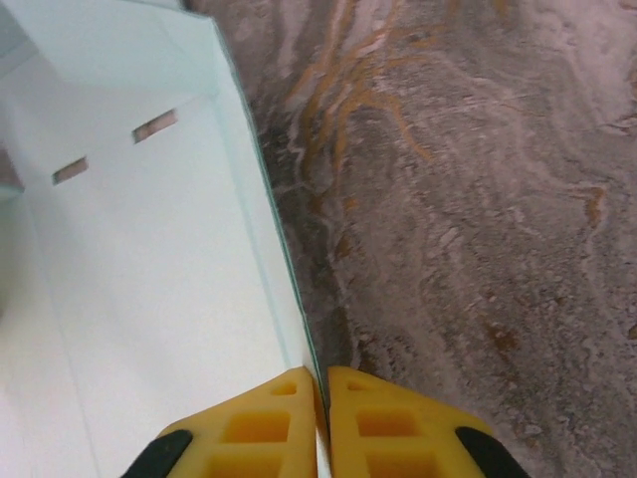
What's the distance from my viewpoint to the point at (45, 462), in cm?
17.0 cm
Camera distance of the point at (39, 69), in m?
0.153 m
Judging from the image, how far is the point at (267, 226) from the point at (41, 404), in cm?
13.8 cm
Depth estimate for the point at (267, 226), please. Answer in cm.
12.3 cm
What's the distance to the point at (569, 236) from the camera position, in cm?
9.3 cm
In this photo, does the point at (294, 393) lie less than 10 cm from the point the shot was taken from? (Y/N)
Y
